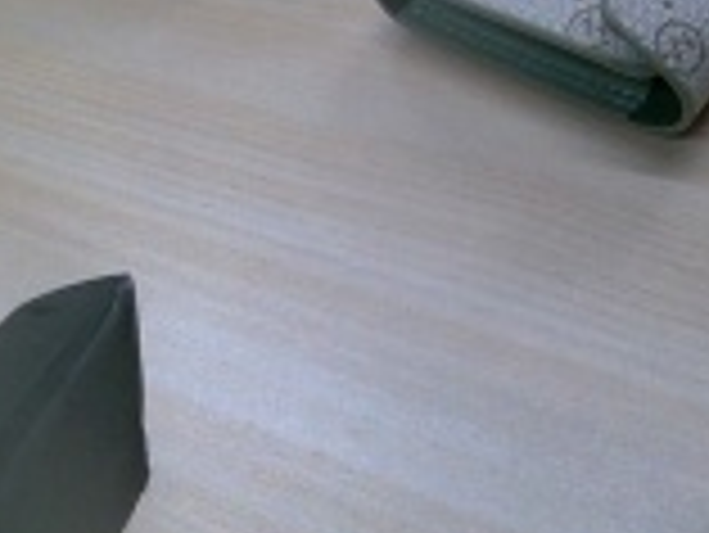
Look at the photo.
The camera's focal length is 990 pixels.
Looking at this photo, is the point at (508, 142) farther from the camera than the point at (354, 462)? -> Yep
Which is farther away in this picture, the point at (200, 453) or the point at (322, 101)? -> The point at (322, 101)
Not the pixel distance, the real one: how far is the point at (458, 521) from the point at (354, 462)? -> 1.9 centimetres
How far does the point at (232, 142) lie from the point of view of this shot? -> 18.8 centimetres
